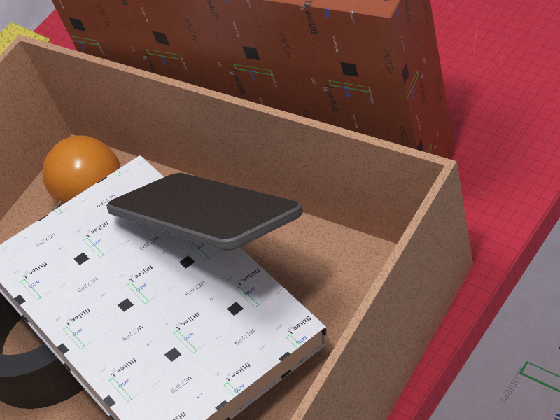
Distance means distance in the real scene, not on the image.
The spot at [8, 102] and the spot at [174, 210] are 23 centimeters apart.
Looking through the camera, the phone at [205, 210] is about 77 centimeters away.
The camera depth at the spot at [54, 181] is 90 centimeters.
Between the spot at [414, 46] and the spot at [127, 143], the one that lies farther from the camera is the spot at [127, 143].
